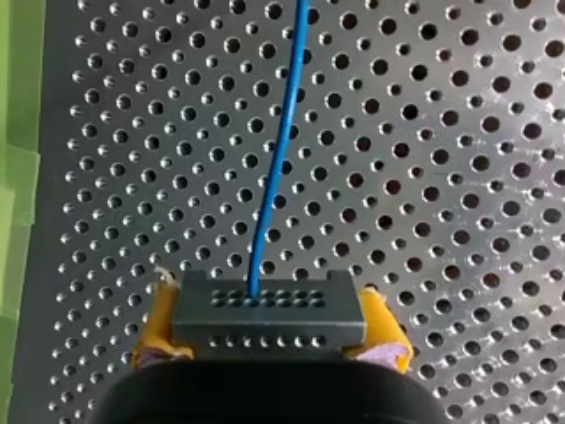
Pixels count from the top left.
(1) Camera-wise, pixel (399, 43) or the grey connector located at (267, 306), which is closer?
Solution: the grey connector located at (267, 306)
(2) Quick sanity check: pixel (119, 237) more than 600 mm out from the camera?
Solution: no
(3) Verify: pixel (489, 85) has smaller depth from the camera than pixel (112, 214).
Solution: yes
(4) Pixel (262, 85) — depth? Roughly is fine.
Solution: 297 mm
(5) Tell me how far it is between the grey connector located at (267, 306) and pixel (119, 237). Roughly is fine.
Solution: 234 mm
